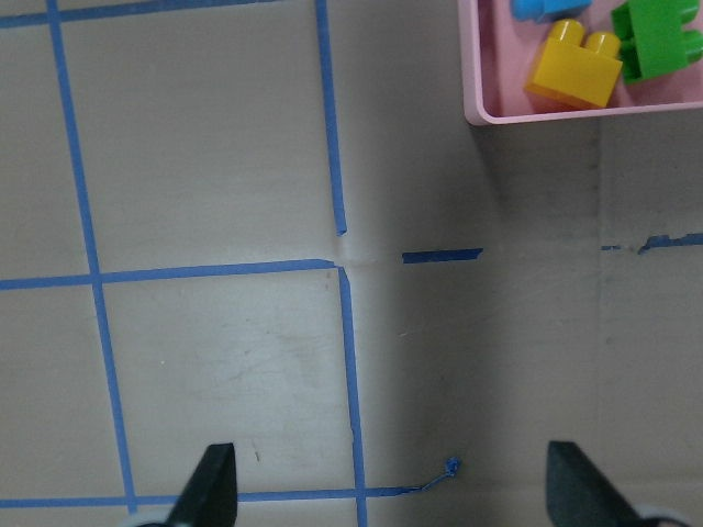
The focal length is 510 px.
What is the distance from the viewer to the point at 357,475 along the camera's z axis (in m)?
0.517

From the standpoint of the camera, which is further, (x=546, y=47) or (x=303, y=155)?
(x=303, y=155)

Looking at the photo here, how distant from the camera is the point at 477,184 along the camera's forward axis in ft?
1.526

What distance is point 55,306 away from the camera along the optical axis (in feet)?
1.632

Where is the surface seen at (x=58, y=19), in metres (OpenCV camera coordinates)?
(-0.266, -0.218, 0.452)

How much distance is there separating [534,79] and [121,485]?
55.8 centimetres

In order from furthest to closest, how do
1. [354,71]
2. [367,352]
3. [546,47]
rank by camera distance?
[367,352] > [354,71] > [546,47]

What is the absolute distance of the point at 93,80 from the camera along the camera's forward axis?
46.1cm

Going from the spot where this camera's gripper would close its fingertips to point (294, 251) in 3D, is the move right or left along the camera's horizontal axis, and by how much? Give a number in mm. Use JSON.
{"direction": "left", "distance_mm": 70}

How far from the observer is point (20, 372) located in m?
0.510

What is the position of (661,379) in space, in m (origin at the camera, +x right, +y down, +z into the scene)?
(0.296, 0.113, 0.490)

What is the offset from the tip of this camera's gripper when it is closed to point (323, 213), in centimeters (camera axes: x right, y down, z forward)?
(-4.2, -10.4, 31.3)

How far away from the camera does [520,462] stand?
0.509m

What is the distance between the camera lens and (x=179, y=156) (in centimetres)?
47.0

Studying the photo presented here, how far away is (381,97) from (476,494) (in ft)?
1.319

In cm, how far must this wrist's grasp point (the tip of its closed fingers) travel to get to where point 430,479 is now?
39.5

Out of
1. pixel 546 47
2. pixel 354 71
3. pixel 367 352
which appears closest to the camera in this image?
pixel 546 47

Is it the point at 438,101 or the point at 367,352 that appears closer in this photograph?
the point at 438,101

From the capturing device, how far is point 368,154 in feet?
1.522

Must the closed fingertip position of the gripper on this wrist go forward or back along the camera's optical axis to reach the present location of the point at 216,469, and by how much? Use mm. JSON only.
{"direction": "back", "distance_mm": 33}

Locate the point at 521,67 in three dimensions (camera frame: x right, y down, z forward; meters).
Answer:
(0.144, -0.171, 0.444)

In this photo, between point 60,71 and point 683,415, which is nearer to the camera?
point 60,71

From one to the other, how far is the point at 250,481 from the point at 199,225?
0.874 feet

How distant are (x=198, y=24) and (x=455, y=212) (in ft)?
0.935

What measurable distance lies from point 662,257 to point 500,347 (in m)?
0.171

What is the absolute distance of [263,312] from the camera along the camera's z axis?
1.614 feet

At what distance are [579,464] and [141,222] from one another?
44.7 centimetres
